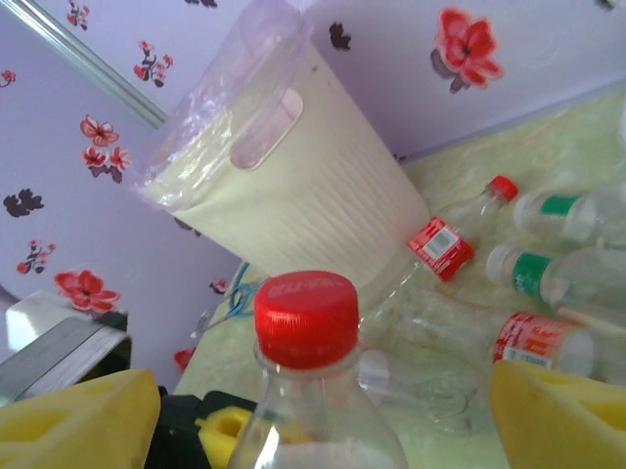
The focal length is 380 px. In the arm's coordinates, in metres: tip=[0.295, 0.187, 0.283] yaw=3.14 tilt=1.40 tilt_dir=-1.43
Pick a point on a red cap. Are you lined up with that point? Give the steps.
Red cap: pixel (305, 317)
Going straight down, the gripper lands: below the picture
Gap right in the picture ≈ 0.004 m
Gap up in the picture ≈ 0.012 m
Picture right, in the arm's axes = (cos(yaw), sin(yaw)) = (cos(3.14), sin(3.14)) = (-1.000, 0.002)
Picture up, in the arm's axes = (-sin(yaw), cos(yaw)) = (-0.002, -1.000)
Move = gap right × picture right + gap up × picture up = 0.004 × (-1.000, 0.002) + 0.012 × (-0.002, -1.000) = (-0.004, -0.012) m
New position = tip + move = (0.295, 0.187) + (-0.004, -0.012) = (0.291, 0.175) m
Distance to move = √((-0.004)² + (-0.012)²) = 0.013 m
Lined up (within 0.02 m)? 0.013 < 0.02, so yes
